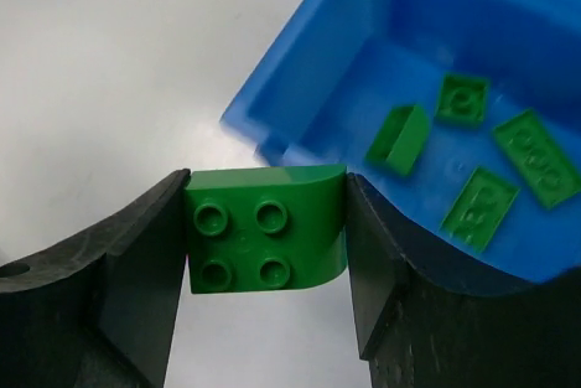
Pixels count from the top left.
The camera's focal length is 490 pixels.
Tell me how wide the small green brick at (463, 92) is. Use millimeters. 32 mm
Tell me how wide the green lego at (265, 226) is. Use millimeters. 32 mm
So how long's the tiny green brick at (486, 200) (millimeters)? 49 mm
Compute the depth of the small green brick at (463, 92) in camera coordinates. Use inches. 14 in
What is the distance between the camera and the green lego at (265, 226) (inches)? 5 in
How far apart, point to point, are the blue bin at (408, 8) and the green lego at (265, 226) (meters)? 0.24 m
